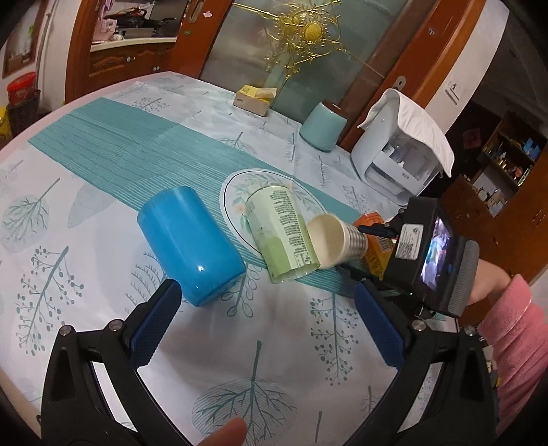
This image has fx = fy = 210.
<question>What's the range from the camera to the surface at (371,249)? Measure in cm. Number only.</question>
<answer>38.7</answer>
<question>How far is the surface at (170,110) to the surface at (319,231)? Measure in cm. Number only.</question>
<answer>50.2</answer>
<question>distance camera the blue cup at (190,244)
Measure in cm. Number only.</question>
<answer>20.3</answer>
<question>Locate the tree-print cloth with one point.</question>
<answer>(102,213)</answer>
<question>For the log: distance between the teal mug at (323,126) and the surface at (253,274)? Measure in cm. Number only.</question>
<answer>58.9</answer>
